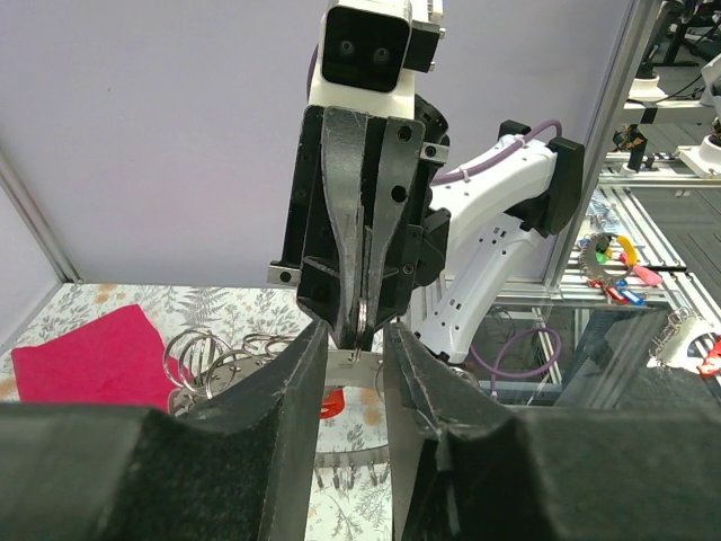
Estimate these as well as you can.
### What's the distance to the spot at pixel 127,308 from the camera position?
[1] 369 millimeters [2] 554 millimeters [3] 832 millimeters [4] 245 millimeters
[3]

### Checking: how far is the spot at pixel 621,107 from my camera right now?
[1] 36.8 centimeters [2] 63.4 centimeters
[2]

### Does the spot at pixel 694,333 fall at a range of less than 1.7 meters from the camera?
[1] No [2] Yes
[2]

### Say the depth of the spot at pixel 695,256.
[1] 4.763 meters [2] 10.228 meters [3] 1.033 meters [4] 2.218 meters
[4]

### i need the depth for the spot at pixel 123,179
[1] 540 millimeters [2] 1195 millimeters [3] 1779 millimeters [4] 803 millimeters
[4]

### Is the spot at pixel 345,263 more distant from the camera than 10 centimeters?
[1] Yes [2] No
[1]

